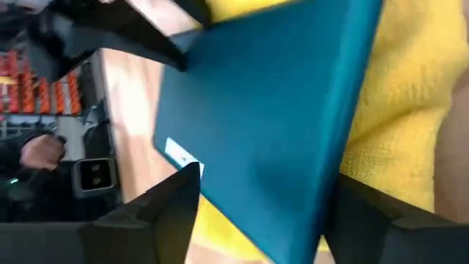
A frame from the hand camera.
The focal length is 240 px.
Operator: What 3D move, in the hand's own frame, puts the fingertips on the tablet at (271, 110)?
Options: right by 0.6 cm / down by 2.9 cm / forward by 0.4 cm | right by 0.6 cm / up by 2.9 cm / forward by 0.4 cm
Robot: right by 0.6 cm / up by 2.9 cm / forward by 0.4 cm
